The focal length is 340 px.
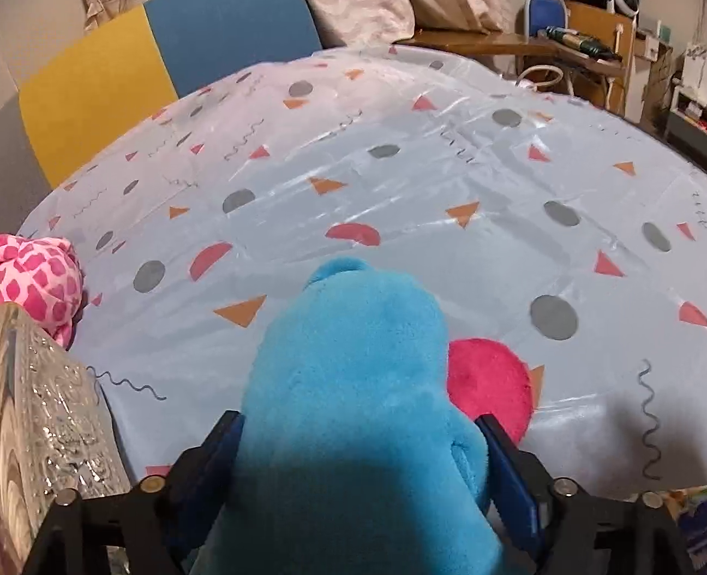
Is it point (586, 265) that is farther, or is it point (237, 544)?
point (586, 265)

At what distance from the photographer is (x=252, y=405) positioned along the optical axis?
106 millimetres

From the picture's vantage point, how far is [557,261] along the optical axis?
0.623ft

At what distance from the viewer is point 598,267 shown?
182mm

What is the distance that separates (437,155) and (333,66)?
0.262 m

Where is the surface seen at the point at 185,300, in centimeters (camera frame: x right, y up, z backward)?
(-11.7, -0.7, -21.5)

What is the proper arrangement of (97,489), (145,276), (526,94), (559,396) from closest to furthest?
(97,489)
(559,396)
(145,276)
(526,94)

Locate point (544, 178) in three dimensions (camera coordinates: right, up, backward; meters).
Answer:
(0.164, 0.099, -0.249)

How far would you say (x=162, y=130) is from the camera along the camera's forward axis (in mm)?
482

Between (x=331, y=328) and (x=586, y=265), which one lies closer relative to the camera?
(x=331, y=328)

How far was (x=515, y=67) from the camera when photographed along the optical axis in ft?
2.778

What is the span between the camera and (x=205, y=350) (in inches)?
7.31

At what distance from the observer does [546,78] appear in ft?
2.529

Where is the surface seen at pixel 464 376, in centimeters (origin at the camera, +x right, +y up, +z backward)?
(4.8, -3.8, -13.6)

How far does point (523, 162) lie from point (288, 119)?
25.7cm

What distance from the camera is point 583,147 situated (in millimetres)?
282

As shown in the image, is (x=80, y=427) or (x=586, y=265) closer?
(x=80, y=427)

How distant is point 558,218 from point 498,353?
5.59 inches

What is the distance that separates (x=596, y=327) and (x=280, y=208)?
0.789ft

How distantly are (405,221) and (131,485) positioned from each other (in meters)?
0.244

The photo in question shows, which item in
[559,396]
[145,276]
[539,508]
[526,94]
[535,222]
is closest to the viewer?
[539,508]

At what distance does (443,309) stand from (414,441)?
4.26 inches

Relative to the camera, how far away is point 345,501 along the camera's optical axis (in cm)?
7.3
